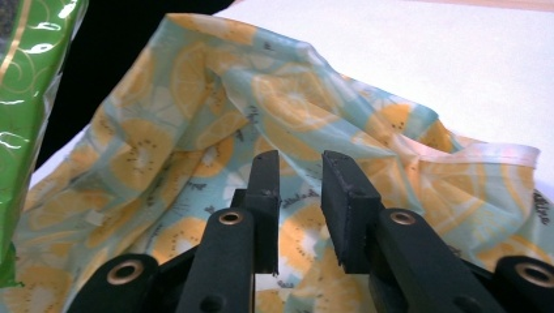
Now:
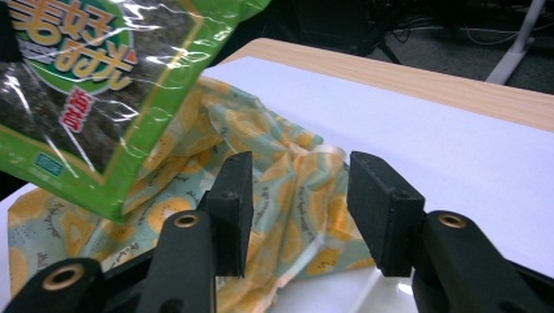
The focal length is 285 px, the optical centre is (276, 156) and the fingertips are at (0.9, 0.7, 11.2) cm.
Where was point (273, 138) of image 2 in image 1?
[356, 128]
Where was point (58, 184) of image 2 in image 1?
out of view
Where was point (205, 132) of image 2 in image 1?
[221, 111]
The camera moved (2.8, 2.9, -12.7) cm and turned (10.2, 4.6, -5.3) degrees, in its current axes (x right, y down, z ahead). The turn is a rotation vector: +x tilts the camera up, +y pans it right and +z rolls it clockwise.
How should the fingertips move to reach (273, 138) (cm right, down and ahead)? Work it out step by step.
Same point in image 1: (356, 128)
Lens distortion: small
Corrected for the turn = (356, 128) rotated by (-10.2, -4.6, 5.3) degrees = (332, 185)
Disparity in x = 332 - 273 = 59 px
Pixels from centre = 332 - 276 = 56 px
Depth = (focal length * move right - pixels from centre * move ahead) / disparity = (285 * 2.8 - 56 * (-12.7)) / 59 = (798 - (-711.2)) / 59 = 1509.2 / 59 = 25.6 cm
Right of the camera = (x - centre x) * depth / focal length = (273 - 276) * 25.6 / 285 = -0.3 cm
Down from the camera = (y - centre y) * depth / focal length = (138 - 156) * 25.6 / 285 = -1.6 cm
Offset = (right, down, depth) - fingertips = (-0.3, -1.6, 25.6) - (0.9, 0.7, 11.2) = (-1.2, -2.3, 14.4) cm
Is that point where the fingertips would close? no
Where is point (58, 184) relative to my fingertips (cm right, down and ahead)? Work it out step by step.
Same point in image 1: out of view, so can't triangulate
Depth ≈ 13.1 cm
Right of the camera ≈ -10.2 cm
Down from the camera ≈ 1.3 cm
Offset = (right, down, depth) - fingertips = (-10.2, 1.3, 13.1) - (0.9, 0.7, 11.2) = (-11.1, 0.6, 1.9) cm
Is that point where the fingertips would close? no
